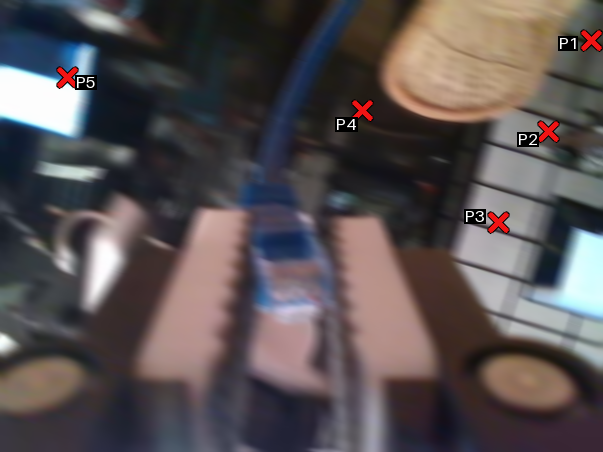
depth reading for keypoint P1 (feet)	7.5
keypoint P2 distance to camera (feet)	7.6
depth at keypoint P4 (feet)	8.4
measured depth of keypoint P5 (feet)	6.2
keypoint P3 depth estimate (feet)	7.7
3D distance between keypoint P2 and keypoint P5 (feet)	5.9
